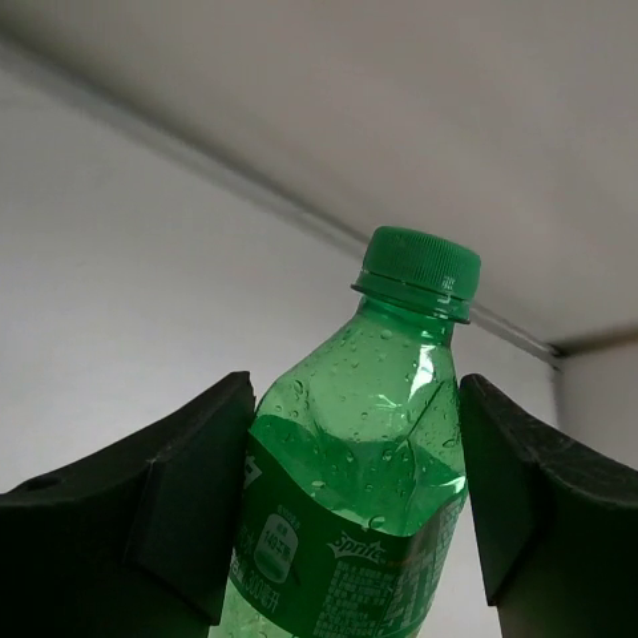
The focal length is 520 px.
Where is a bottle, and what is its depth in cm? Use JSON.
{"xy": [360, 451], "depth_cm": 11.7}
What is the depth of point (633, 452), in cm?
90.3
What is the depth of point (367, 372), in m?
0.126
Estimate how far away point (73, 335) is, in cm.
44.5
